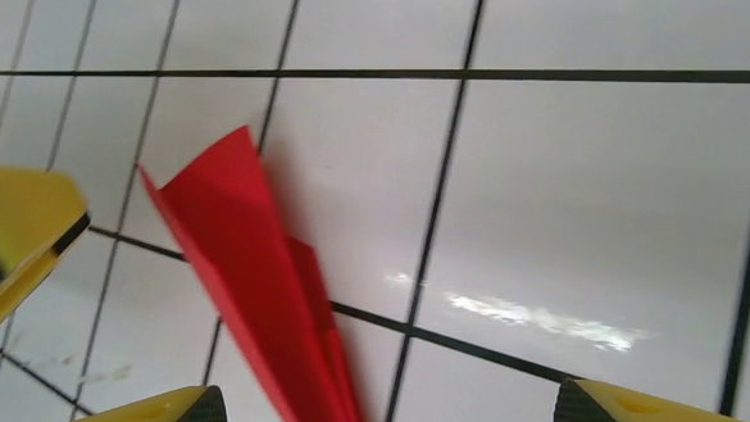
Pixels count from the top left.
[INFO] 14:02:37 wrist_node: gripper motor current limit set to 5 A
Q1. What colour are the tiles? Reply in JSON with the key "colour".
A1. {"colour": "white"}

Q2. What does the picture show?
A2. A folded piece of red paper, like a paper plane, lies on a white tiled surface with dark grout lines, with yellow and black parts at the edges of the view.

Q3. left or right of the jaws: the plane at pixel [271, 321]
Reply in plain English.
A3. The answer is left.

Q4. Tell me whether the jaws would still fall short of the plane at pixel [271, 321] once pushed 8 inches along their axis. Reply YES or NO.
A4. NO.

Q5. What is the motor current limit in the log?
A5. The motor current limit is 5 A.

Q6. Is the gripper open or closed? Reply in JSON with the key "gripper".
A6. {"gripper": "open"}

